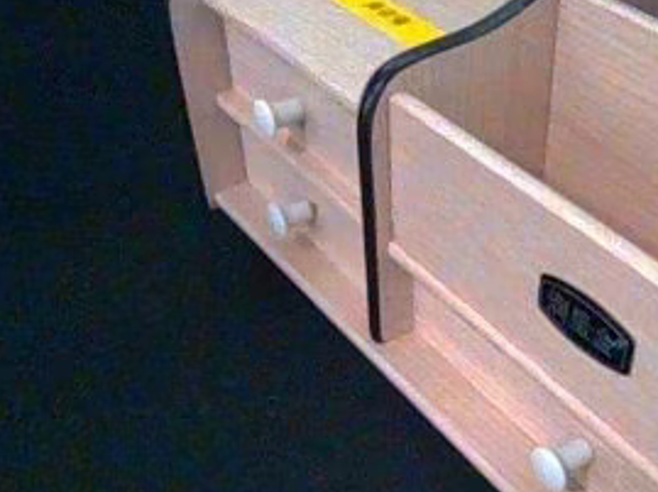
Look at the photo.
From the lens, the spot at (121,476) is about 277 mm away.
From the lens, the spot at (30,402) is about 303 mm away.
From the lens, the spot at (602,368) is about 209 mm away.
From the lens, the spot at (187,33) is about 338 mm away.
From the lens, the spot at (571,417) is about 233 mm away.
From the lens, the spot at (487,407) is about 273 mm away.
